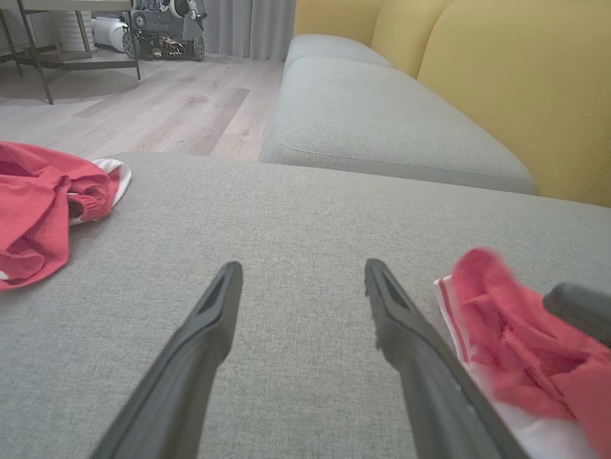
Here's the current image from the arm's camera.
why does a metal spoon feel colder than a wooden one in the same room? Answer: metal conducts heat away from your hand faster than wood does.
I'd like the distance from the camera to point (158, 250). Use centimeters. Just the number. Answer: 25.2
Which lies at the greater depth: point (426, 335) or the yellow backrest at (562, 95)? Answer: yellow backrest at (562, 95)
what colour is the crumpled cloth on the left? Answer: it's mostly a reddish pink with a bit of white.
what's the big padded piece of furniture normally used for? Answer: it's normally used for sitting or lounging on.
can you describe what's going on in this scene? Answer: a gripper with two dark fingers is hovering over a grey cushioned surface, with crumpled reddish-pink fabric on the left and right. behind it are more grey seats with yellow backs. further back there's a pale wood floor, a table with thin dark legs, a wheeled machine and a grey curtain.
